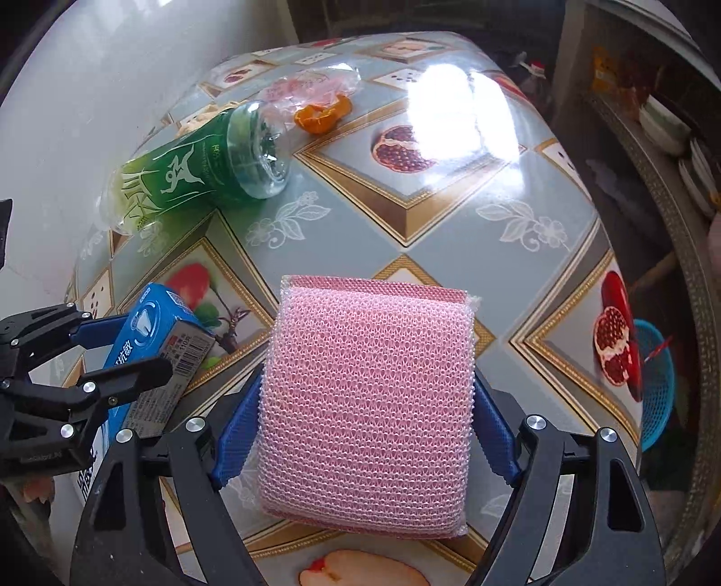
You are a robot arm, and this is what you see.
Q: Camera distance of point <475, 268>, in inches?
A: It's 5.5in away.
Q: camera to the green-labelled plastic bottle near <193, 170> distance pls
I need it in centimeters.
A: Approximately 13.7cm.
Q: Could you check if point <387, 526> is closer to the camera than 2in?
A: No
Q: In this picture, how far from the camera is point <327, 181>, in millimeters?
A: Approximately 182mm.
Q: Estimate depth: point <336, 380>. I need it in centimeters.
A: Close to 9.4cm.
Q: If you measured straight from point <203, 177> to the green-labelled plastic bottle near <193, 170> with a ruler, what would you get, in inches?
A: About 0.4in, straight-line.
